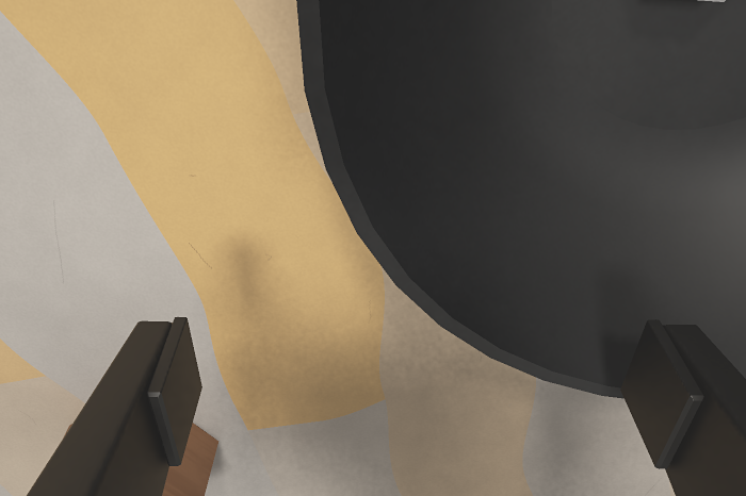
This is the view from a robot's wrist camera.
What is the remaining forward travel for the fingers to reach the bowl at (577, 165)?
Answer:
It's 42 millimeters.
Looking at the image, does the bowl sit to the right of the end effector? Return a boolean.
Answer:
true
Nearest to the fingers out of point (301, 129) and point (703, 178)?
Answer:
The nearer one: point (301, 129).
